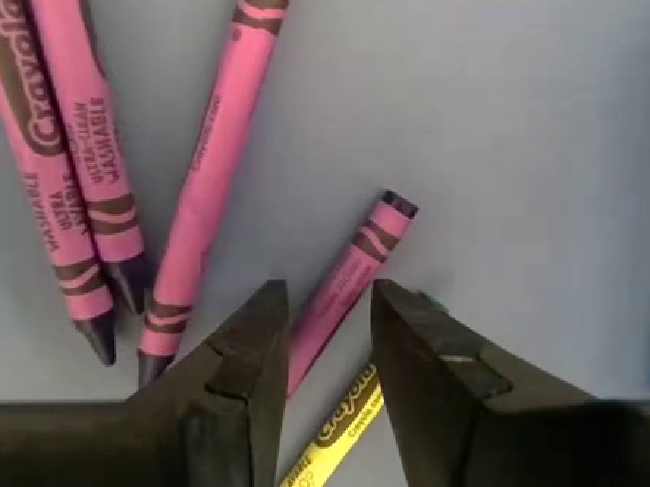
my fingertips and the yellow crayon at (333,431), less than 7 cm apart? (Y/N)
Y
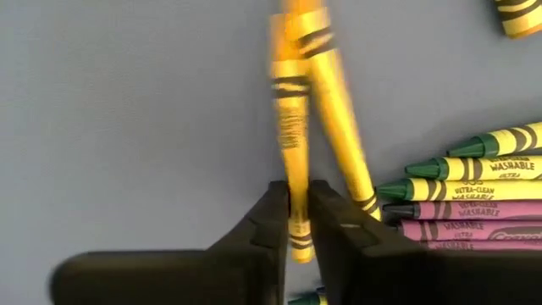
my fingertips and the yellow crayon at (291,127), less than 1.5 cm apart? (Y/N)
N
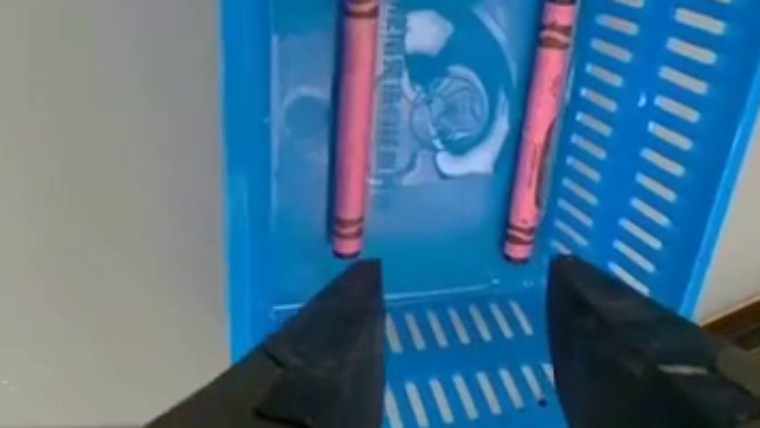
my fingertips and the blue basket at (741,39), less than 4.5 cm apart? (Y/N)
N
